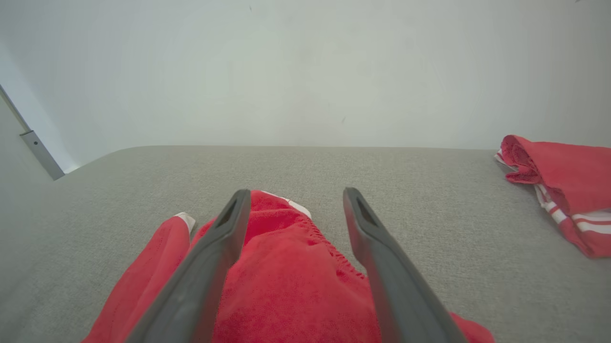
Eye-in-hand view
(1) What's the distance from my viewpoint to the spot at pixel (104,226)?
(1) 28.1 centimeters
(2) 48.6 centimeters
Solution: (1) 28.1 centimeters
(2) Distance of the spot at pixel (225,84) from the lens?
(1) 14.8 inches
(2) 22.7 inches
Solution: (2) 22.7 inches
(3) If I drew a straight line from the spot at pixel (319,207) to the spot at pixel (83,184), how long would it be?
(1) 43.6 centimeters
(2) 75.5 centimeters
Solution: (1) 43.6 centimeters
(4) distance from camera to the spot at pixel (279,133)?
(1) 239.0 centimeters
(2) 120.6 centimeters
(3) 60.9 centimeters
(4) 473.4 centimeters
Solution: (3) 60.9 centimeters
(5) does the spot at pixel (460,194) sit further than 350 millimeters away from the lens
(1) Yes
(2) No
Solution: (2) No
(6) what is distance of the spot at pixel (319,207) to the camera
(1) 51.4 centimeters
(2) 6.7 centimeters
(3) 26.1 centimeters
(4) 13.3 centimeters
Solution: (3) 26.1 centimeters
